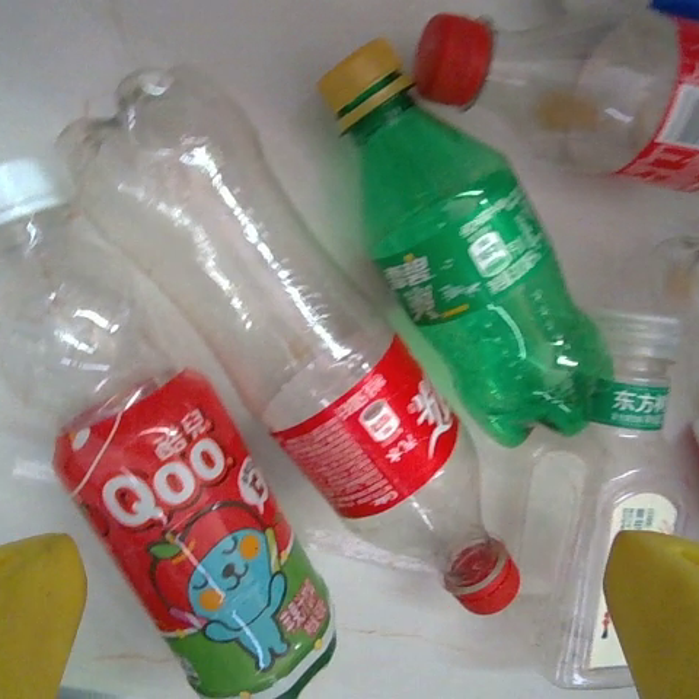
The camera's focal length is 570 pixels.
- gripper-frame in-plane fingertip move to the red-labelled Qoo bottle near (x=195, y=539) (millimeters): 47 to the left and 64 down
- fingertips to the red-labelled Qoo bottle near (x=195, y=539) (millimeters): 106
